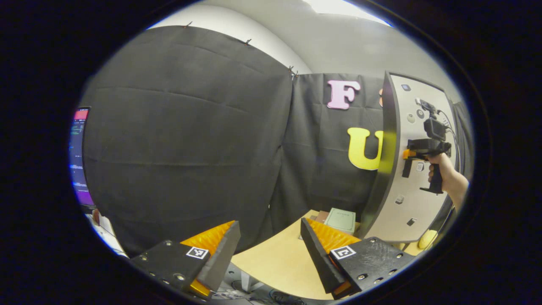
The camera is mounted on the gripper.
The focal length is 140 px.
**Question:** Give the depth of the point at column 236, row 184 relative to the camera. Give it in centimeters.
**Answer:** 99.8 cm

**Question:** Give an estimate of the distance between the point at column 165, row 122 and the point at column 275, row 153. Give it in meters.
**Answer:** 0.918 m

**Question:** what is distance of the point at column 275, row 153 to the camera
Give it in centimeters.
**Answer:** 120.8 cm

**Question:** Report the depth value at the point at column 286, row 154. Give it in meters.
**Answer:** 1.221 m

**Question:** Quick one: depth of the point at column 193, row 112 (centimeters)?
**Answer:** 72.1 cm

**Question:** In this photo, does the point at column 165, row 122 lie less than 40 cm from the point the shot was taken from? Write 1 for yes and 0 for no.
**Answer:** 0

